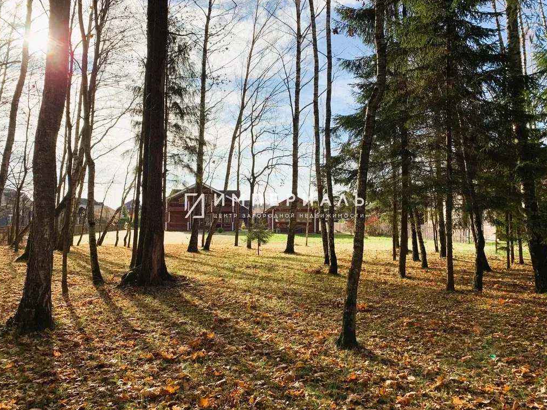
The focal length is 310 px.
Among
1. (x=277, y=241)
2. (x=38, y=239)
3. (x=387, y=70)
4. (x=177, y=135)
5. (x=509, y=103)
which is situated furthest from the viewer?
(x=277, y=241)

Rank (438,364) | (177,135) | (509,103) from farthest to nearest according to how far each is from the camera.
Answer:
(177,135) > (509,103) > (438,364)

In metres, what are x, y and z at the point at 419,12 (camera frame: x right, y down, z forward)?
(3.21, -4.23, 6.89)

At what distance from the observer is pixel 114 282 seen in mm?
8000

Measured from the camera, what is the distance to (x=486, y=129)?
719 cm

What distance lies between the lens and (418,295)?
710 centimetres

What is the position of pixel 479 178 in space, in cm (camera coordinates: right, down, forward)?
(512, -66, 779)

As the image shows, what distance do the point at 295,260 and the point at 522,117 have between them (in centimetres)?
881

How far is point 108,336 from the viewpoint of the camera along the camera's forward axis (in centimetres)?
453

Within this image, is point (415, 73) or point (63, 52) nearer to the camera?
point (63, 52)

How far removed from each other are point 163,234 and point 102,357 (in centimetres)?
436

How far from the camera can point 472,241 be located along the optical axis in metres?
22.5

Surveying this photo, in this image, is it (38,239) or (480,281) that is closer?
(38,239)

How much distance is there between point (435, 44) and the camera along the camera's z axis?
7.35 meters

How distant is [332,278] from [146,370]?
21.6 feet

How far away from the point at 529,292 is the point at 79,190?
16766mm

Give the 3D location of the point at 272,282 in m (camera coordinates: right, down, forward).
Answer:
(-0.03, 2.10, 8.47)

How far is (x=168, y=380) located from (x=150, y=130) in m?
6.20

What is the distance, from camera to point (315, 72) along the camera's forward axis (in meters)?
12.2

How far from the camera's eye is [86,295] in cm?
667

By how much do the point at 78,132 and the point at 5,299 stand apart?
31.5 ft

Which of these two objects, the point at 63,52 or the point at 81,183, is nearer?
the point at 63,52

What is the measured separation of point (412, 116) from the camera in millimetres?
7545
